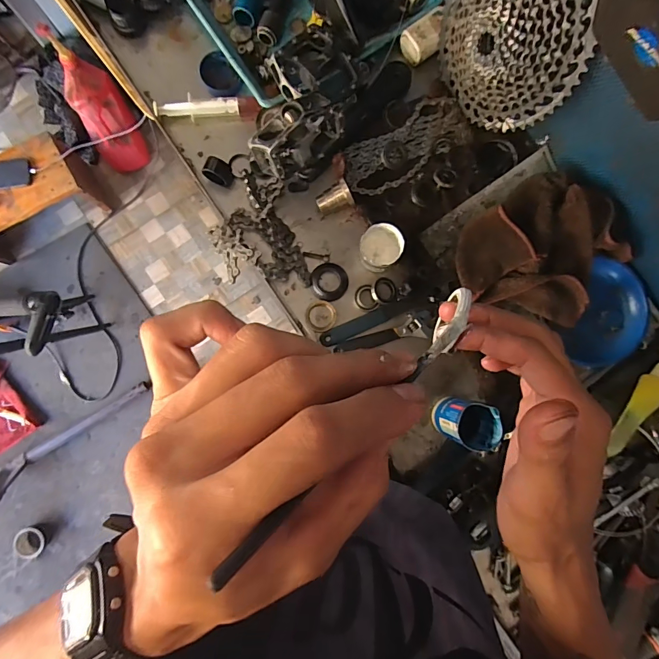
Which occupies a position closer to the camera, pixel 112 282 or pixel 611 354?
pixel 611 354

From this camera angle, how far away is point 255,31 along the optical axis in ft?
1.71

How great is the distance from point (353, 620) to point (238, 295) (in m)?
1.24

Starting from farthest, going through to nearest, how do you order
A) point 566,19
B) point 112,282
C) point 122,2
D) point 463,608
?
point 112,282, point 122,2, point 566,19, point 463,608

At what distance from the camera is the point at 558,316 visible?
1.717ft

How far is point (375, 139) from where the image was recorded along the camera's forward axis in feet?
1.75

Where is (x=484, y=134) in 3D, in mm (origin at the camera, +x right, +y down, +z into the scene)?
(212, -266, 535)

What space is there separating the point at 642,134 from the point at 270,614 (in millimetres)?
577

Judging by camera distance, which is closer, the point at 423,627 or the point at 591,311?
the point at 423,627

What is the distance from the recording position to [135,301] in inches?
54.74

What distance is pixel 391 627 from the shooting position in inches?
9.58

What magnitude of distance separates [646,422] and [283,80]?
64.1cm

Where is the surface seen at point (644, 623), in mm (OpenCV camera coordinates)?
(396, 370, 494)

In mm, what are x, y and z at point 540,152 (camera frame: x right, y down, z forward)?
(281, -235, 522)

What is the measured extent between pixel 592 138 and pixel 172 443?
0.58m

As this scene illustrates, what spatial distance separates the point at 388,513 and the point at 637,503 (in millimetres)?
355

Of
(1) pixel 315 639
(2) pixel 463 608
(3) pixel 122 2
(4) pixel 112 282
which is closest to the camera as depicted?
(1) pixel 315 639

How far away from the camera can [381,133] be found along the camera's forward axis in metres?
0.54

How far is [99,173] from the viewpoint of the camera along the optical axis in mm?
1374

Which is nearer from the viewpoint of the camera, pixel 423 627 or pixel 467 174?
pixel 423 627

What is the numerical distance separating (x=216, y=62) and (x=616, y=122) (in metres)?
0.50

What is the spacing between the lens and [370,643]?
9.18 inches

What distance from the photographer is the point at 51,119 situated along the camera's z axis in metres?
1.41
